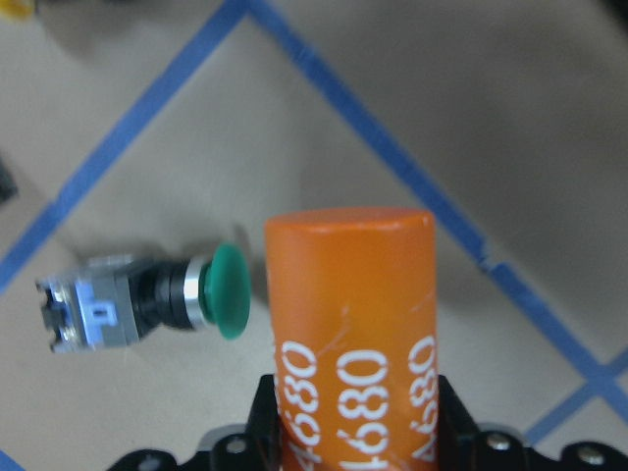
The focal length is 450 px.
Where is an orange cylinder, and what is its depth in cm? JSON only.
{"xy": [347, 323], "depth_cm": 10.4}
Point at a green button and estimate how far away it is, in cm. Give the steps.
Location: (147, 299)
Edges: (41, 312), (250, 288)
Size in the image = √((250 - 41)² + (312 - 288)²) = 210 px
Physical size ≈ 8.8 cm
Depth = focal length · physical size / size in the image = 450 · 8.8 / 210 = 18.9 cm
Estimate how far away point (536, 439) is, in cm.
22.9
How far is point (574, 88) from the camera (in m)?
0.189
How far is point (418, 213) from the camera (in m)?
0.114
